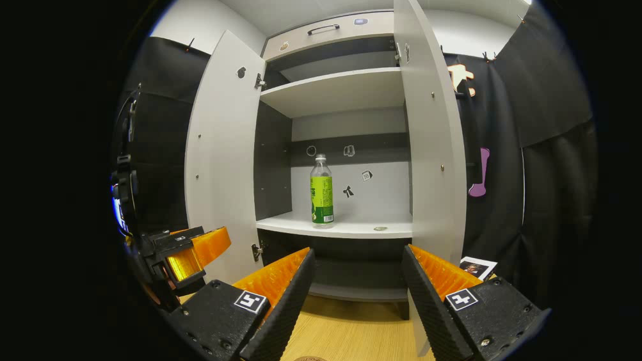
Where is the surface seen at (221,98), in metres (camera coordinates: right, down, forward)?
(-0.312, -0.274, 0.463)

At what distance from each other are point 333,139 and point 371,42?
0.471 m

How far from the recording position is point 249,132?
0.603 meters

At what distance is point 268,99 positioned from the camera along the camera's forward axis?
0.627 m

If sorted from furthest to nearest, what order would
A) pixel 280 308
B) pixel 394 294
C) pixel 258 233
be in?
1. pixel 258 233
2. pixel 394 294
3. pixel 280 308

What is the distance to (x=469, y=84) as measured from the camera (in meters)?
0.670

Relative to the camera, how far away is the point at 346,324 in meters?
0.392

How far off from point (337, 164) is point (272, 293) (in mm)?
706

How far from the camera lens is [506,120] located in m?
0.593

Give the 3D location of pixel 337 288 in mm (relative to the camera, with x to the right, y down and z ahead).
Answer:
(33, 371, 499)

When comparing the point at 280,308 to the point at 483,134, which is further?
the point at 483,134

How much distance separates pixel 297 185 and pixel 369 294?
0.575m

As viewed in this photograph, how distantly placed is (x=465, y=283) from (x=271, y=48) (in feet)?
2.902

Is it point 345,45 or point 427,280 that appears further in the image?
point 345,45

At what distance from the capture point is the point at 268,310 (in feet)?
0.228

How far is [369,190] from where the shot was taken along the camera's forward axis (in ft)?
2.361

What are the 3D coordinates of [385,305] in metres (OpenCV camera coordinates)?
(0.183, 0.455, 0.460)

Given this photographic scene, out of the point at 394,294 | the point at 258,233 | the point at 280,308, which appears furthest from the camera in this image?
the point at 258,233

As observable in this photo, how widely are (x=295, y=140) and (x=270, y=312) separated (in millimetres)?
833

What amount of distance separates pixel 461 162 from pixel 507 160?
36.68 inches

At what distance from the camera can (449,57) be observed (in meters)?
0.690

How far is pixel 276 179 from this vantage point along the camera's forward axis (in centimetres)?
75.1
